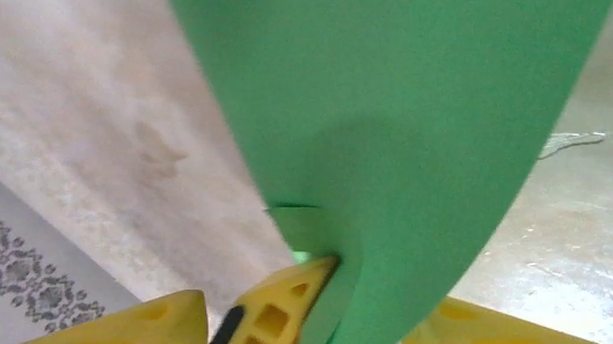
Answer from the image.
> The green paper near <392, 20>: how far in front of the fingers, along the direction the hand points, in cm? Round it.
2 centimetres
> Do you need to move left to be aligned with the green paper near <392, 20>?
No
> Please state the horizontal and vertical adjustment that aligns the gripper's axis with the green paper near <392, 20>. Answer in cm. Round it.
2 centimetres right, 6 centimetres up
